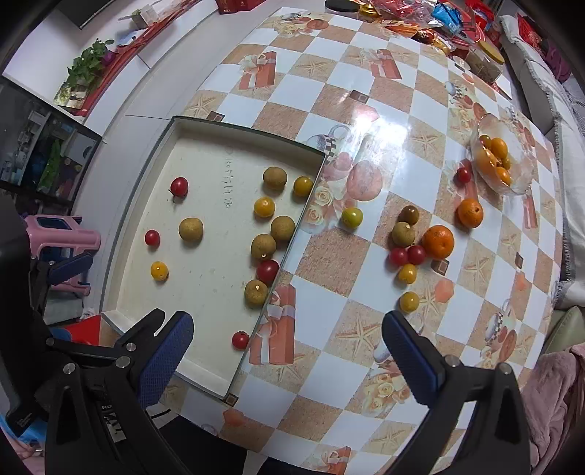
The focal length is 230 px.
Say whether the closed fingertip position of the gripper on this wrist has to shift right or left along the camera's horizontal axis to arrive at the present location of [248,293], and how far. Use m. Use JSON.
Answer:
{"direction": "left", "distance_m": 0.040}

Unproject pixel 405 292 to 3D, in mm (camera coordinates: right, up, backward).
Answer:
(129, -48, -218)

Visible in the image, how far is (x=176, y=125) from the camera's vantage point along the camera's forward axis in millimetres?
243

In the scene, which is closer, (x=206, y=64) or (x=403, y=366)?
(x=403, y=366)

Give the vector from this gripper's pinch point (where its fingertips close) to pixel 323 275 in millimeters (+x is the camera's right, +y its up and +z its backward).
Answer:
(38, 9, -108)

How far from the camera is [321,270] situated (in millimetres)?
238

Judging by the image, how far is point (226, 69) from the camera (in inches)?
10.58

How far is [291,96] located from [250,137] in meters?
0.097

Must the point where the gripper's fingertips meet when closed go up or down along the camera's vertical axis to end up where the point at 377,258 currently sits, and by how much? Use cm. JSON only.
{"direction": "up", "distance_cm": 2.6}

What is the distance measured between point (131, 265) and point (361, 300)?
0.296 metres

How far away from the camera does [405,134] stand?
239 millimetres

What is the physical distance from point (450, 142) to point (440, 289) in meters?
0.207

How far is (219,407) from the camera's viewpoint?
0.233 meters

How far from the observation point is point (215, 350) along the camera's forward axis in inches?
9.39

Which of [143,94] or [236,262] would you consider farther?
[143,94]

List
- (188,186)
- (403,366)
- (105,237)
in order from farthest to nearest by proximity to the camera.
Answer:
(105,237)
(188,186)
(403,366)

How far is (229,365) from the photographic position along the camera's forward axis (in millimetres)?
237

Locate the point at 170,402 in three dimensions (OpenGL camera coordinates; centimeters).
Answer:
(-17.2, -22.5, -23.9)

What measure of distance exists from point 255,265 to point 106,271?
20.3cm

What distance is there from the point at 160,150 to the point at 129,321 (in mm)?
239

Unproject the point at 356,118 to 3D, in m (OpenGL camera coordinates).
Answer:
(0.090, 0.171, -0.248)

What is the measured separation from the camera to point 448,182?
22.9 centimetres

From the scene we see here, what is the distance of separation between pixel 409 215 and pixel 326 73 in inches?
9.54

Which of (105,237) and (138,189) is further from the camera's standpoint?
(105,237)

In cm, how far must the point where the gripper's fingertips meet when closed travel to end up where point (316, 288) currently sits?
11.2

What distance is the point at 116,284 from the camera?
244 mm

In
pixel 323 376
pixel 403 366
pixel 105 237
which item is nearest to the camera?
pixel 403 366
